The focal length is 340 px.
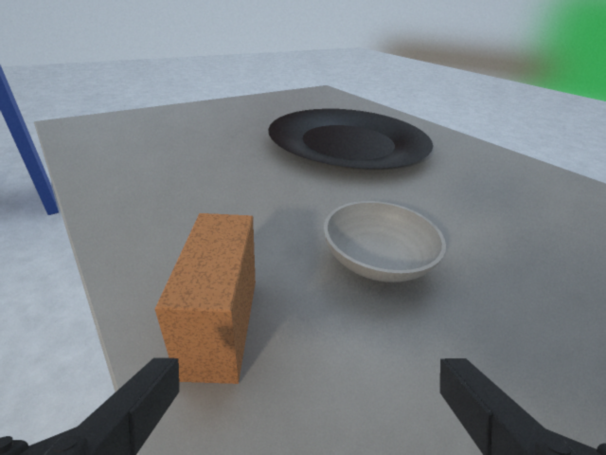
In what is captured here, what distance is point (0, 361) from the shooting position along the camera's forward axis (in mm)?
843

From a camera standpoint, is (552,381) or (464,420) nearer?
(464,420)

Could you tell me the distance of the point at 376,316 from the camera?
0.238m

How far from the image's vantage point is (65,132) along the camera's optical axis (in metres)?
0.478

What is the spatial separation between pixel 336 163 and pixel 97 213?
25.7 centimetres

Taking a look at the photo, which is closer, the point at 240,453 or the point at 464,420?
the point at 464,420

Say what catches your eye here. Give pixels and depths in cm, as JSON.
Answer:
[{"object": "bowl", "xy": [383, 241], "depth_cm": 30.3}, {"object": "plate", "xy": [350, 138], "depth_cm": 50.6}, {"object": "box", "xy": [210, 300], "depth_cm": 16.1}]

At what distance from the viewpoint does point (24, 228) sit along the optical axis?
1277 mm

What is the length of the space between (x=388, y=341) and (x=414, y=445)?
0.061m

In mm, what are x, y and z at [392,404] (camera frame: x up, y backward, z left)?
(-97, -187, -49)

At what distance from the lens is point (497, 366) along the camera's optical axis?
0.690 feet

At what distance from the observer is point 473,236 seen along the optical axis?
0.323 metres

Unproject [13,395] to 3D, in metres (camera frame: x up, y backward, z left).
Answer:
(-0.385, -0.778, 0.662)

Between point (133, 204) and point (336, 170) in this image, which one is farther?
point (336, 170)

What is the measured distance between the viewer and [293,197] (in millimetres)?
364

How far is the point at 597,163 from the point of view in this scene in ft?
6.938

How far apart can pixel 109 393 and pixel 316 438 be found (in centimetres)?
82.3

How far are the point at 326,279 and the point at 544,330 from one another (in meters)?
0.156
